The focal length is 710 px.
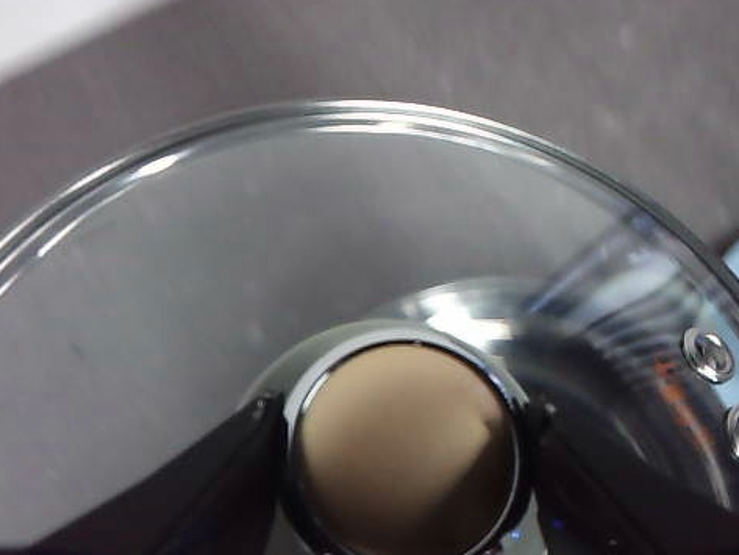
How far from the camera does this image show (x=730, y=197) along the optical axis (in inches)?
20.65

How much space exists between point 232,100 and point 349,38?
0.381 ft

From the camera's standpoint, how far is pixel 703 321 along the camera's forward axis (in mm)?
185

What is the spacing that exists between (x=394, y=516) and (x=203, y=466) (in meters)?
0.032

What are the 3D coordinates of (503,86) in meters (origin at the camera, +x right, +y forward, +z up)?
(0.112, 0.585, 0.159)

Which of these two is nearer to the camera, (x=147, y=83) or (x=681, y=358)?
(x=681, y=358)

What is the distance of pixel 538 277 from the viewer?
203mm

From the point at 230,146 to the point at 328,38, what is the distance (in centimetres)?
47.1

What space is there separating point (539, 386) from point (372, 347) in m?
0.085

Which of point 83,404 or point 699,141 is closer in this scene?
point 83,404

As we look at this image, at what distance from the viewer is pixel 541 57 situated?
0.592 metres

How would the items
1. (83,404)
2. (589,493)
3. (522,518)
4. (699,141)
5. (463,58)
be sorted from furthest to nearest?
(463,58), (699,141), (83,404), (522,518), (589,493)

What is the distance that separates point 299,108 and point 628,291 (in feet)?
0.338

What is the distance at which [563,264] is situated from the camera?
20.1 centimetres

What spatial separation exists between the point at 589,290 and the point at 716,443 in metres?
0.051

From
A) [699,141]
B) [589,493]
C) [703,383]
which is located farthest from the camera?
[699,141]

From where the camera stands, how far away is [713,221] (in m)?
0.519

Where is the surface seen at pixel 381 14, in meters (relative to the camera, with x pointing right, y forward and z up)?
(0.011, 0.629, 0.234)

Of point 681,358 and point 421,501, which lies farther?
point 681,358

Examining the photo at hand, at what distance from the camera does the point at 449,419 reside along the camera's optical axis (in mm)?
117

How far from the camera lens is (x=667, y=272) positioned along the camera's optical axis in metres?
0.192

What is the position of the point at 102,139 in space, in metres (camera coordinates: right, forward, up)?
(-0.225, 0.612, 0.116)

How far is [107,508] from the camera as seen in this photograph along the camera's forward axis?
91 millimetres
